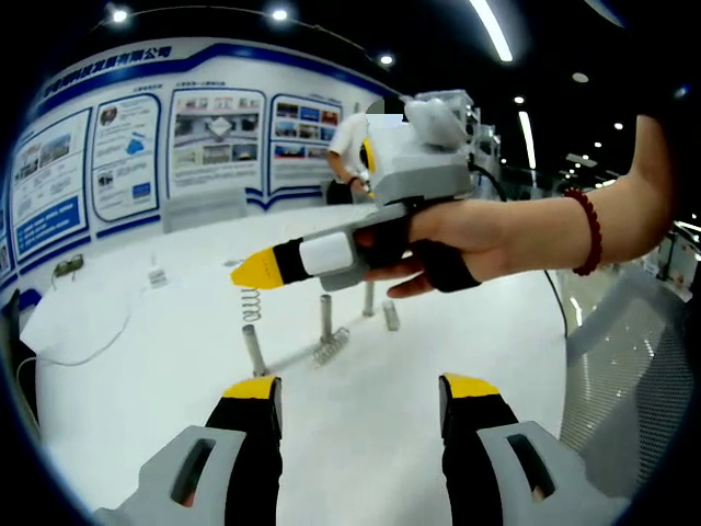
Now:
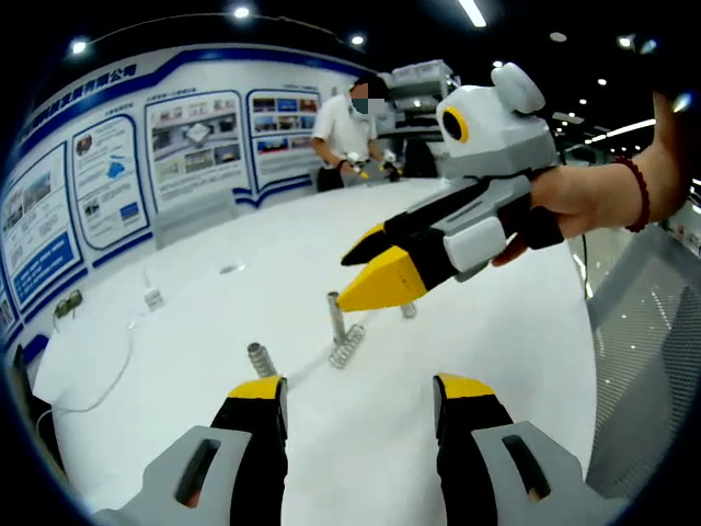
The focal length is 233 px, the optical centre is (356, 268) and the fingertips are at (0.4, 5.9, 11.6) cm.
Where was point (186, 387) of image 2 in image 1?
[178, 363]
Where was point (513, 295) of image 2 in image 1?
[491, 320]
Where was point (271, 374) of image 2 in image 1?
[260, 363]
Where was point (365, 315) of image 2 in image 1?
[352, 320]
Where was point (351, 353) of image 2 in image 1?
[335, 352]
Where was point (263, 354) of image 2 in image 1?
[254, 337]
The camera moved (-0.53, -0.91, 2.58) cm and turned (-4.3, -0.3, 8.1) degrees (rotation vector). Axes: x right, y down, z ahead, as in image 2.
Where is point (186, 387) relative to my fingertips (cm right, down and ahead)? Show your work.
In image 1: (178, 363)
Lens distortion: too large to triangulate
Estimated depth ≈ 17.3 cm
Right of the camera ≈ -17.9 cm
Down from the camera ≈ 12.5 cm
From the fingertips = (right, down, depth) - fingertips = (-17.9, 12.5, 17.3) - (0.4, 5.9, 11.6) = (-18.3, 6.6, 5.7) cm
Between the fingers? no
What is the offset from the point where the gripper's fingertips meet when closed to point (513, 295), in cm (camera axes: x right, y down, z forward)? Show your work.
In image 1: (491, 320)
Lens distortion: too large to triangulate
Estimated depth ≈ 26.3 cm
Right of the camera ≈ 21.4 cm
Down from the camera ≈ 3.6 cm
From the fingertips = (right, down, depth) - fingertips = (21.4, 3.6, 26.3) - (0.4, 5.9, 11.6) = (21.0, -2.3, 14.7) cm
Between the fingers? no
